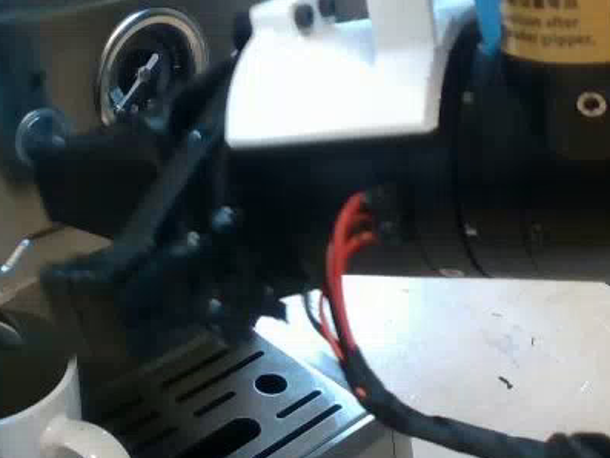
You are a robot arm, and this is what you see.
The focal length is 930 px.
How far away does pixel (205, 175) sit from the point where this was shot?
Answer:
21.3 centimeters.
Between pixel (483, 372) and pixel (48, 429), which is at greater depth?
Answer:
Pixel (483, 372).
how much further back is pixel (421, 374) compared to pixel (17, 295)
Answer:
23.5 centimeters.
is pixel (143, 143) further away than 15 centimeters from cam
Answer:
Yes.
